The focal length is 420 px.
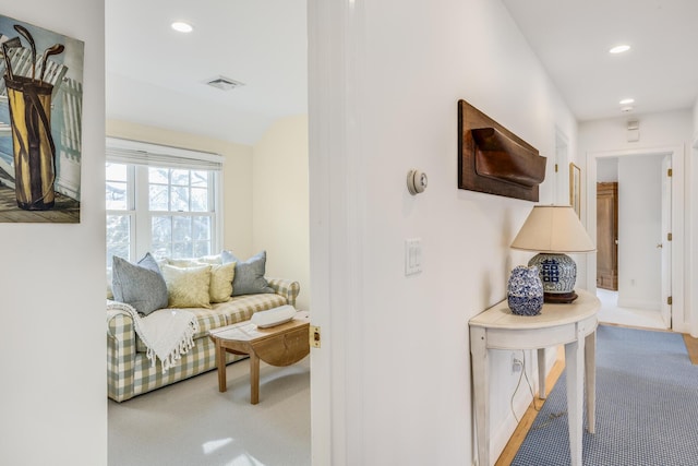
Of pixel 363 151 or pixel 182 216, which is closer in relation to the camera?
pixel 363 151

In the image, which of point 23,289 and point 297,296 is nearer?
point 23,289

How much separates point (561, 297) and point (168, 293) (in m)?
3.01

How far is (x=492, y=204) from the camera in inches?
84.5

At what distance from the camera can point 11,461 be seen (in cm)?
101

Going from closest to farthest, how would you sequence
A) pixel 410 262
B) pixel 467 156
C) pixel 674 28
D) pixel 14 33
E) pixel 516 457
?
1. pixel 14 33
2. pixel 410 262
3. pixel 467 156
4. pixel 516 457
5. pixel 674 28

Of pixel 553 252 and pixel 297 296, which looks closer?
pixel 553 252

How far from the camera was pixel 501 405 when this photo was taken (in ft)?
7.44

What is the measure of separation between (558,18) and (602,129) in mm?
3107

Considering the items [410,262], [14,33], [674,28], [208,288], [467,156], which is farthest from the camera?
[208,288]

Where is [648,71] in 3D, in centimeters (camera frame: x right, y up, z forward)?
(236, 127, 332)

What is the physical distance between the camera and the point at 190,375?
10.7 ft

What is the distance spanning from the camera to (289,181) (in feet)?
15.7

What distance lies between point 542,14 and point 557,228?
3.99 ft

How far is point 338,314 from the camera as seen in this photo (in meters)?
1.08

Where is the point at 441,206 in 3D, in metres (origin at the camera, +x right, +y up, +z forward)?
(0.34, 0.10, 1.56)

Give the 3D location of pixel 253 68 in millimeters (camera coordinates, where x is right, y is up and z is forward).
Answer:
(-745, 1285, 3293)

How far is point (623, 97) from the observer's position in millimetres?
4047

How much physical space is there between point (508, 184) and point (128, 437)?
2551 millimetres

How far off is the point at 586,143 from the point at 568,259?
135 inches

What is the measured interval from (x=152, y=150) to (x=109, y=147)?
380 mm

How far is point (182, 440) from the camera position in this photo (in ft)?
7.83

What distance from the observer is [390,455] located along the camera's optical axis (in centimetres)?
125
